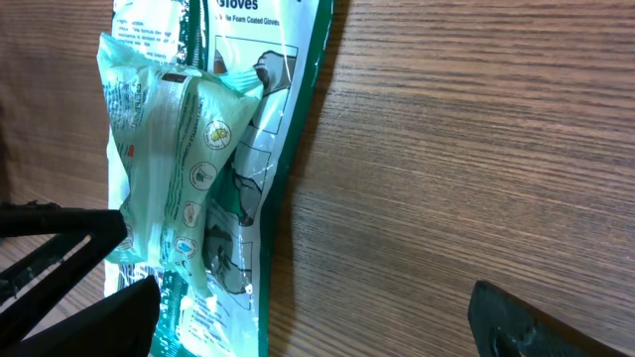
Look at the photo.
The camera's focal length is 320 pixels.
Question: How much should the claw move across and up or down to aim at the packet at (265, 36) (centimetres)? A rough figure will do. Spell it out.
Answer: left: two centimetres, up: seven centimetres

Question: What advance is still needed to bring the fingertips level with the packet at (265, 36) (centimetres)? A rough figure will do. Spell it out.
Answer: eight centimetres

